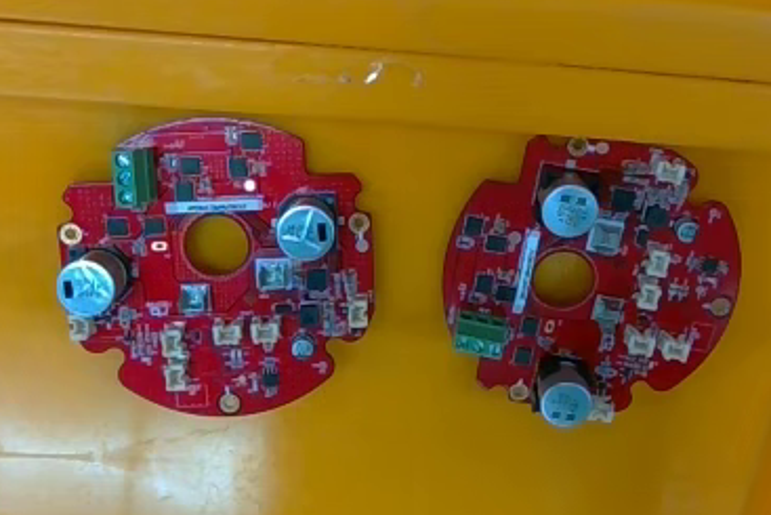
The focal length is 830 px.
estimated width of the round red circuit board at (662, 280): 9 cm
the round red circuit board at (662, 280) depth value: 25 cm
